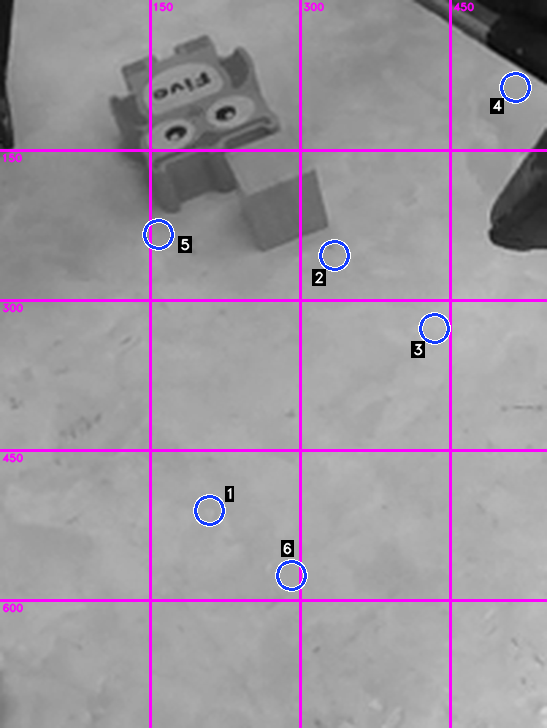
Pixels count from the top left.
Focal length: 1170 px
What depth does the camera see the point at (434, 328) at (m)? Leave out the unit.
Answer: 0.369
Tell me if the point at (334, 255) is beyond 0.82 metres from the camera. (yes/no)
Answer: no
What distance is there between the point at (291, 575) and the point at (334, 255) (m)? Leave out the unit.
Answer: 0.125
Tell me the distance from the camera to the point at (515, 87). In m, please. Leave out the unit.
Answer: 0.438
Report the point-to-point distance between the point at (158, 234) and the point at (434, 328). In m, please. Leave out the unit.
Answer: 0.113
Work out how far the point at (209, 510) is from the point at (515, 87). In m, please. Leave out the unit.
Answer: 0.204
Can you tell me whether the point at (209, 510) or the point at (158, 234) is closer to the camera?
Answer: point at (209, 510)
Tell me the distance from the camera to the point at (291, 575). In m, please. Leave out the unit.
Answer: 0.319
